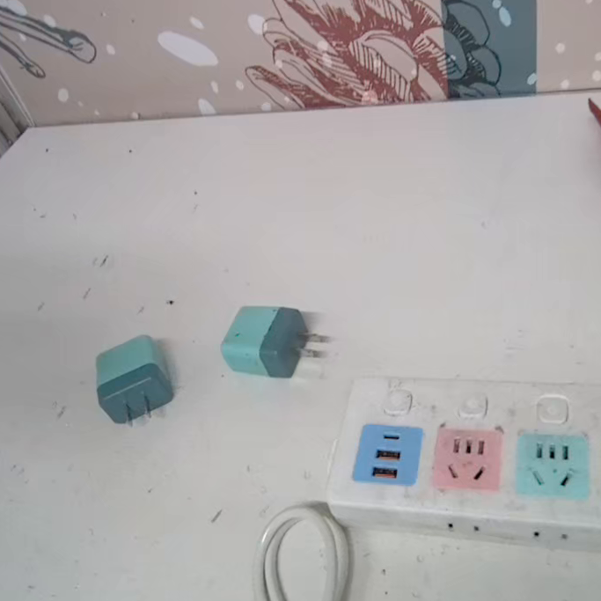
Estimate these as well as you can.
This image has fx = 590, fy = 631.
[request] Tell me which of the teal cube plug at x=135, y=384 and the power strip at x=592, y=468 is more distant from the lens.
[reply] the teal cube plug
[request] Measure how far the teal cube plug at x=135, y=384 and the power strip at x=592, y=468 are from each other.
[reply] about 283 mm
[request] Quick check: width of the teal cube plug at x=135, y=384?
[reply] about 46 mm
